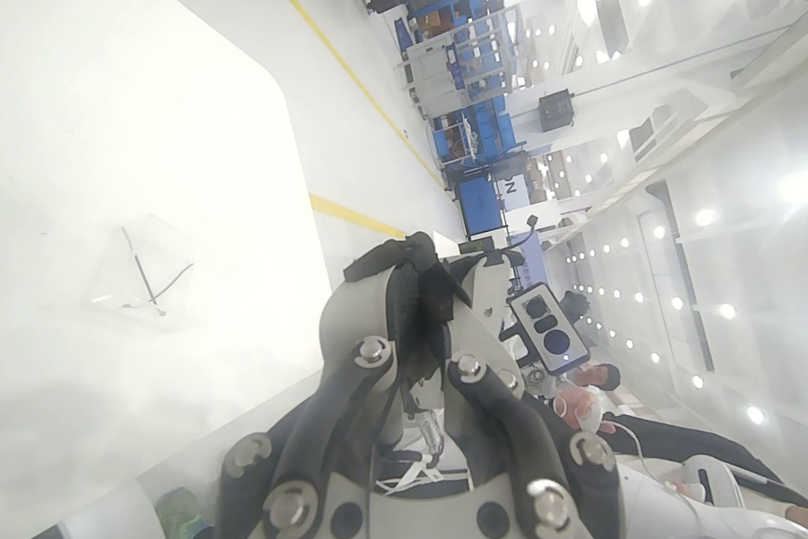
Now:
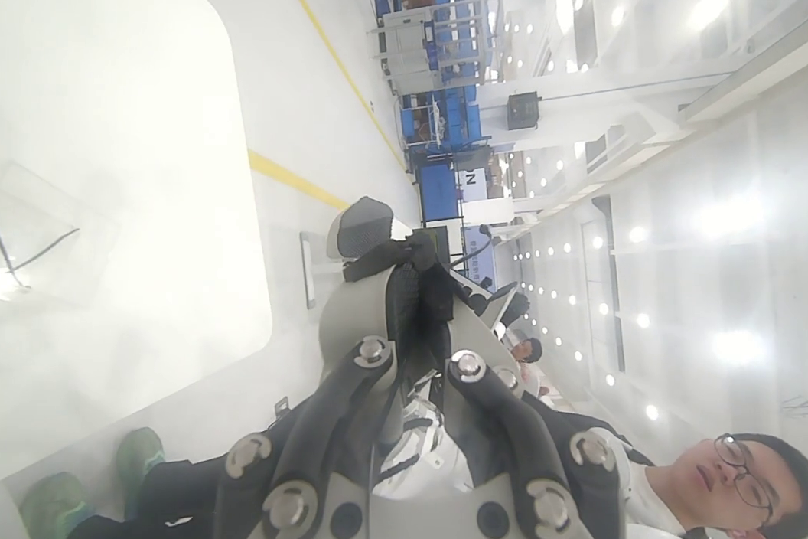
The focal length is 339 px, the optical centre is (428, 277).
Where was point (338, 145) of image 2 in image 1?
[379, 174]
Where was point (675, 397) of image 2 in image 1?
[781, 395]
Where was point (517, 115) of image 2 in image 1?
[550, 116]
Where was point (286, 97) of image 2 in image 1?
[330, 139]
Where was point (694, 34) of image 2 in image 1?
out of view
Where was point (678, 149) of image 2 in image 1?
[738, 119]
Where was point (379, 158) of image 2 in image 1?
[419, 181]
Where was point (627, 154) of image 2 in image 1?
[678, 134]
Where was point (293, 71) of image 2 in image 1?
[333, 115]
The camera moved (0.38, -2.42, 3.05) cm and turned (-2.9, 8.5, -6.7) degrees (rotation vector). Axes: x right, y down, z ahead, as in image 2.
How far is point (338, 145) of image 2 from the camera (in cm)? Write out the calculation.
Match in image 1: (379, 174)
Lens distortion: small
Corrected for the turn = (379, 174) rotated by (2.9, -8.5, 6.7) degrees = (339, 143)
Parallax in y = 143 − 145 = -2 px, too small to triangulate
Estimated depth ≈ 295.6 cm
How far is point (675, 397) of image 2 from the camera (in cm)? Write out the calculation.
Match in image 1: (781, 395)
Lens distortion: small
Corrected for the turn = (781, 395) rotated by (2.9, -8.5, 6.7) degrees = (673, 395)
Parallax in x = 673 − 675 = -2 px, too small to triangulate
Estimated depth ≈ 505.1 cm
